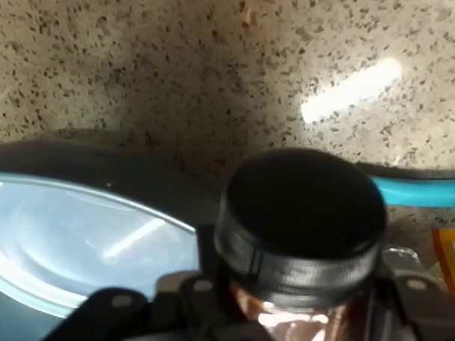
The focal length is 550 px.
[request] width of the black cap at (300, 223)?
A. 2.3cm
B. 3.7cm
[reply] B
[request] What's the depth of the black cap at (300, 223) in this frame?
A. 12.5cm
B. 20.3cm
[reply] A
